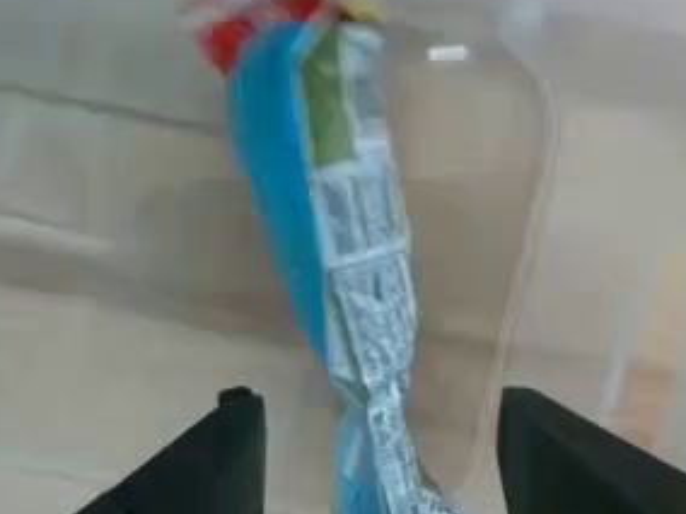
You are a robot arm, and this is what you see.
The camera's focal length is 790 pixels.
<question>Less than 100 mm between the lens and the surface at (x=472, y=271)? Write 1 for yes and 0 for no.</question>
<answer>0</answer>
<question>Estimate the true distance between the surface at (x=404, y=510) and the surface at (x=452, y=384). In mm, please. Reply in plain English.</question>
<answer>A string stretched from the surface at (x=404, y=510) to the surface at (x=452, y=384) would measure 48 mm.</answer>
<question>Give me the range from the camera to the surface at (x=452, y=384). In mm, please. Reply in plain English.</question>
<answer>The image puts the surface at (x=452, y=384) at a depth of 191 mm.</answer>
